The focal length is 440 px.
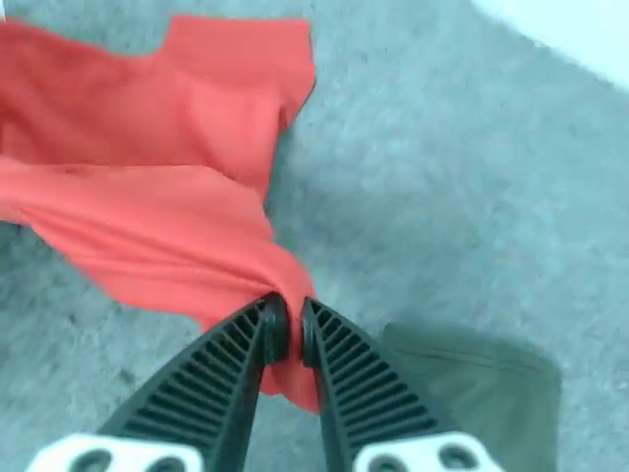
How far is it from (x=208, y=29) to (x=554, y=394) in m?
0.406

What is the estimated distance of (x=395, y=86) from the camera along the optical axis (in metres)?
0.383

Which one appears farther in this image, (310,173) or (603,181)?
(603,181)

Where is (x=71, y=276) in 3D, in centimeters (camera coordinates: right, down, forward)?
(-16.9, 2.7, 29.8)

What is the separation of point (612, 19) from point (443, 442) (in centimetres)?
45.6

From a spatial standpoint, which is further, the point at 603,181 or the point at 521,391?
the point at 603,181

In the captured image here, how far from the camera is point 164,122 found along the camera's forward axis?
0.310m

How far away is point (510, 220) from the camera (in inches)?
15.36

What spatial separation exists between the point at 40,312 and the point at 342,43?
0.305 m

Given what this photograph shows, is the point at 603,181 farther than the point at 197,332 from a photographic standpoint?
Yes

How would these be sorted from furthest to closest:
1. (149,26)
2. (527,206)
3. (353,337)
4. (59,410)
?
(527,206), (149,26), (59,410), (353,337)

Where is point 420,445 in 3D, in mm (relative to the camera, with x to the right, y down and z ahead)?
(16, 35, 74)

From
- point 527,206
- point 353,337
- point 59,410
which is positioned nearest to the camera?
point 353,337

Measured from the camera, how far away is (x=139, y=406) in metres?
0.082

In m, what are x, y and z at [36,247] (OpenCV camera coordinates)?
(-0.191, 0.007, 0.296)

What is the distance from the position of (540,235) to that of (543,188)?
0.044 metres

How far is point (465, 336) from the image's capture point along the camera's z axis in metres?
0.360

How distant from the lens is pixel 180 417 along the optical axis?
0.082 metres

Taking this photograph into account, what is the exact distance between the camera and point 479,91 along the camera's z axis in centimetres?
40.4

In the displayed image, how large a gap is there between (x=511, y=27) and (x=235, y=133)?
288 millimetres

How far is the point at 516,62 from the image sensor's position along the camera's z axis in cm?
42.0

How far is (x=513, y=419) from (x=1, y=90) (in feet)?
1.378

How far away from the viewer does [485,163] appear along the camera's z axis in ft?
1.289
